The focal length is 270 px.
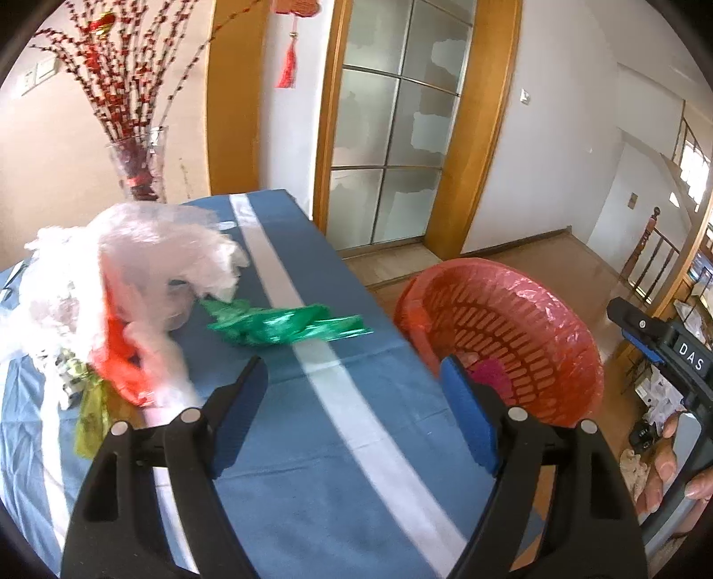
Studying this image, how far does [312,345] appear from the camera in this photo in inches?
8.66

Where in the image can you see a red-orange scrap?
[120,356]

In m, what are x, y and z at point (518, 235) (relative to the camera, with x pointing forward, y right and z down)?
(2.060, 1.435, -0.487)

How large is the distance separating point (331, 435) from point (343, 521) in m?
0.06

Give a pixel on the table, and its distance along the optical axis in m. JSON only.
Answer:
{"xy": [312, 468], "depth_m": 0.144}

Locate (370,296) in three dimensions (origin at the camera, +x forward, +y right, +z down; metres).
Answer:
(0.276, 0.016, 0.006)

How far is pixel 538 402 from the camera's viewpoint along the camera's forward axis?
0.32 metres

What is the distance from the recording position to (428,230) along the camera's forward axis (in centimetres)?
181.6

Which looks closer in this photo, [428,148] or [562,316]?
[562,316]

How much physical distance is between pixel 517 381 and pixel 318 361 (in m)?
0.38

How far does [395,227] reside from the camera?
169.9cm

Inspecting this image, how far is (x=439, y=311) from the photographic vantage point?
0.39 meters

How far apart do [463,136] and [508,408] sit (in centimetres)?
166.7

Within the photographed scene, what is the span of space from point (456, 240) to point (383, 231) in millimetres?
463

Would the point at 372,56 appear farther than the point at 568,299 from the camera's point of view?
No

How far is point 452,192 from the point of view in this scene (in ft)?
5.04

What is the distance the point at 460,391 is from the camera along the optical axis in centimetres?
9.1

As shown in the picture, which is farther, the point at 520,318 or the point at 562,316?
the point at 520,318

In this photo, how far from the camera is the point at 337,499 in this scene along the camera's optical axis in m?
0.13

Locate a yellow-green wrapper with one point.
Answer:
[92,419]
